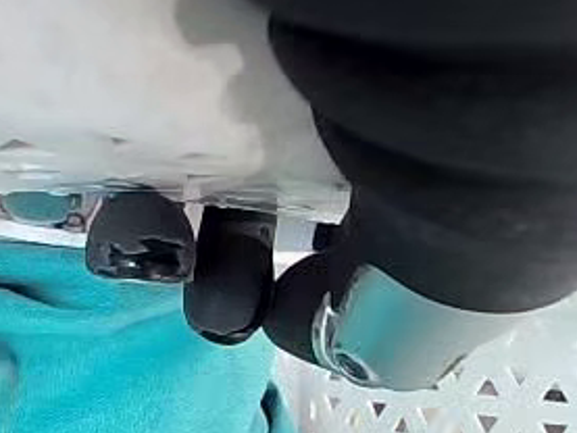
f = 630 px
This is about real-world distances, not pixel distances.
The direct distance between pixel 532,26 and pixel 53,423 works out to 124 mm.
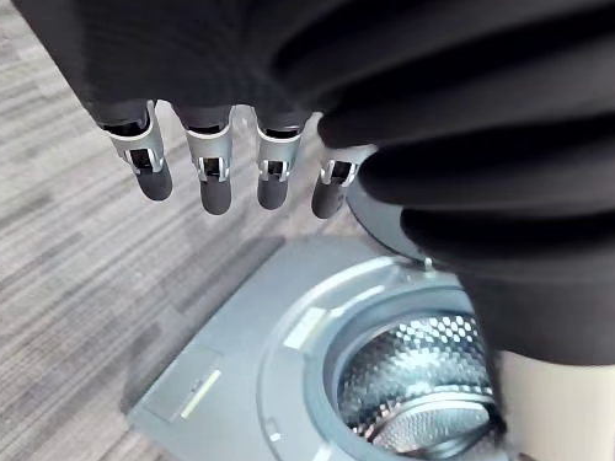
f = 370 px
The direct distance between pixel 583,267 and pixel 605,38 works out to 38 mm.
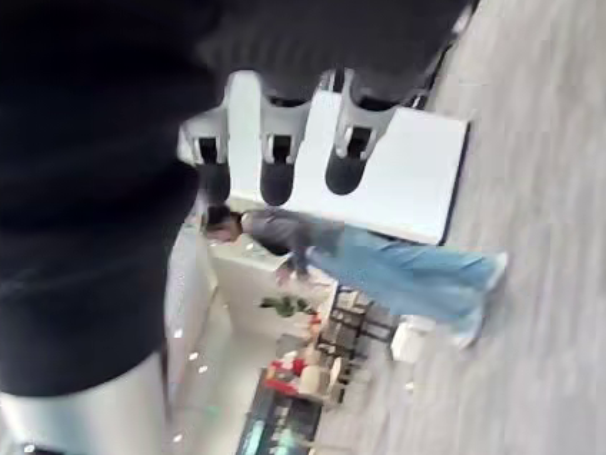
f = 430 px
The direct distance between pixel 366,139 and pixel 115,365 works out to 141 mm.
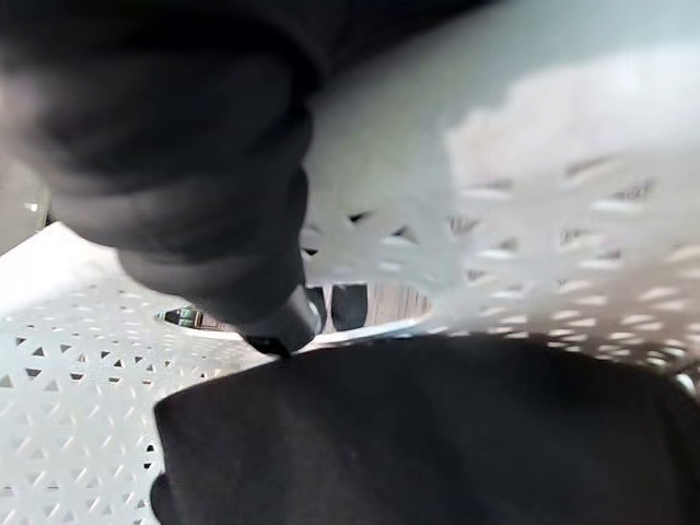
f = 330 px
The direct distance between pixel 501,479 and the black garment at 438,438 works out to 22 mm.
